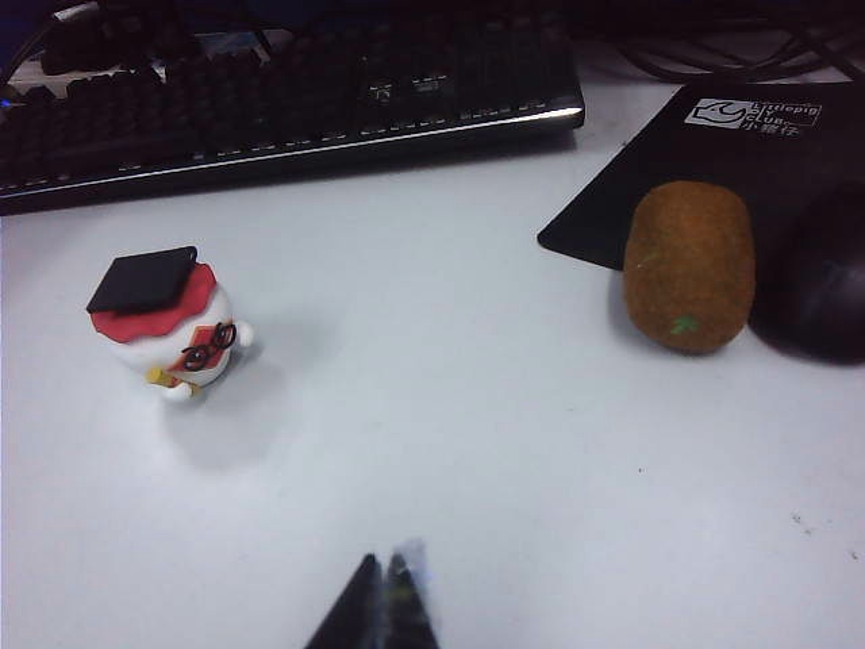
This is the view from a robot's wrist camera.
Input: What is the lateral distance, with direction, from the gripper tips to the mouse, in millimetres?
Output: 157 to the right
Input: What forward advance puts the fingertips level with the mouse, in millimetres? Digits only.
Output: 159
